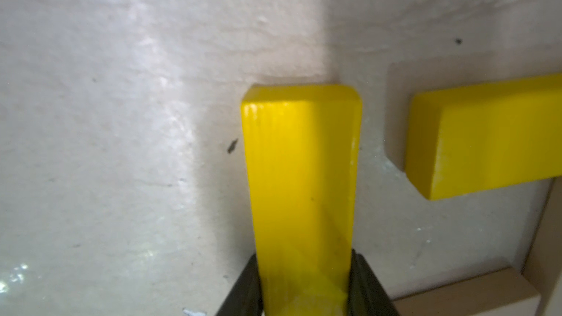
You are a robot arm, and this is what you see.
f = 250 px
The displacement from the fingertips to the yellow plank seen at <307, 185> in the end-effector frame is 0.0 cm left, 4.5 cm up and 0.7 cm back.
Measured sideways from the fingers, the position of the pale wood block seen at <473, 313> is 7.2 cm right.
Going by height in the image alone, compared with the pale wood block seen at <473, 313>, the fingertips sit higher.
